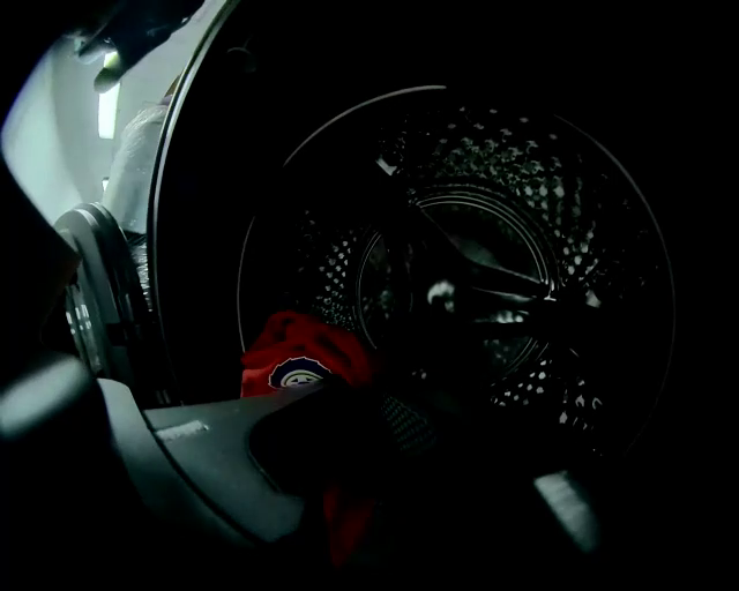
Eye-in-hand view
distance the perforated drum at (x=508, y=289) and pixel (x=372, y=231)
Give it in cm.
36.4 cm.
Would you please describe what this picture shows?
It is a dark wrist-camera view into a perforated metal washing machine drum, with a red cloth bearing a round emblem at the lower left and parts of a gripper in the foreground.
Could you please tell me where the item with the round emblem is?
The red cloth with the round emblem is inside the perforated drum, near its lower left side.
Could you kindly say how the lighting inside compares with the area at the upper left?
The inside is very dark, while the area at the upper left is brightly lit.
